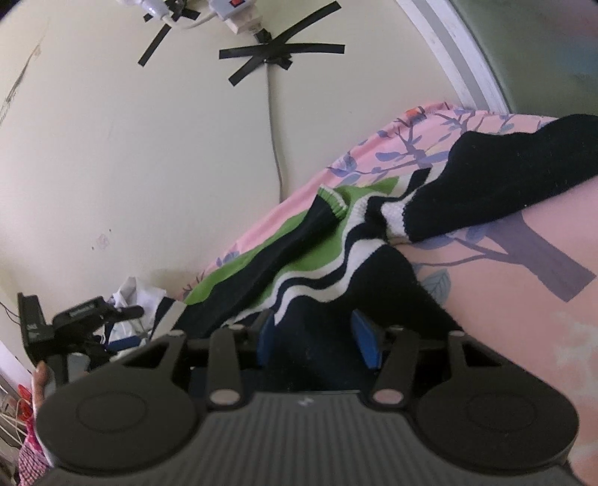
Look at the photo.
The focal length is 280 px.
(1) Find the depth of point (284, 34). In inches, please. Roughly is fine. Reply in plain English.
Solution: The z-distance from the camera to point (284, 34) is 14 in.
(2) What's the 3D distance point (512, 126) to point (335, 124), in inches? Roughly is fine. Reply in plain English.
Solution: The estimated distance from point (335, 124) to point (512, 126) is 11 in.
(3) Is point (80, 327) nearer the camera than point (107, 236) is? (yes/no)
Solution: yes
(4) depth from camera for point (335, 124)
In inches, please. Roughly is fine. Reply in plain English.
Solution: Point (335, 124) is at a depth of 17 in.
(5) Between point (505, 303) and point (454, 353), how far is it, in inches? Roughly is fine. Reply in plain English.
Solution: Straight-line distance, point (454, 353) to point (505, 303): 3 in.
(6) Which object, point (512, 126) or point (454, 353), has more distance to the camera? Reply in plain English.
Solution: Ranking point (512, 126) and point (454, 353) by depth, the farther comes out as point (512, 126).
